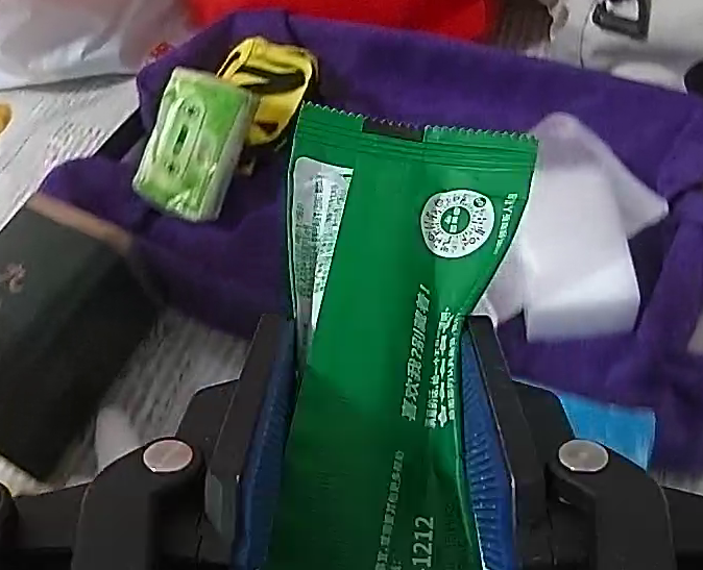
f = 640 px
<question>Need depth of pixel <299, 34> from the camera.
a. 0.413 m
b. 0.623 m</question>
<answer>a</answer>
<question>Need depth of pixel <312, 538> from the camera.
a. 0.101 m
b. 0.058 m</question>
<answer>a</answer>
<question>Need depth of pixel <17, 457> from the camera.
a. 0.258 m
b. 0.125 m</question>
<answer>a</answer>
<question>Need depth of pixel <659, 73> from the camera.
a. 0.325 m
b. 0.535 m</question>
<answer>a</answer>
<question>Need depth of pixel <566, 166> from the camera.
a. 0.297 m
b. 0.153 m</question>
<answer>a</answer>
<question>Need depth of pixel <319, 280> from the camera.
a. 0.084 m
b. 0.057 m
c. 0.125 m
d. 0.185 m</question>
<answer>c</answer>
